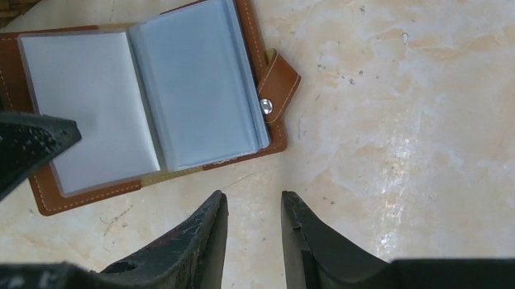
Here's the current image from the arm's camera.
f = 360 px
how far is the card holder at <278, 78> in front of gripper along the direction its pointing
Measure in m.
Estimated 0.086 metres.
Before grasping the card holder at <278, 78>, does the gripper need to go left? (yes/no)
no
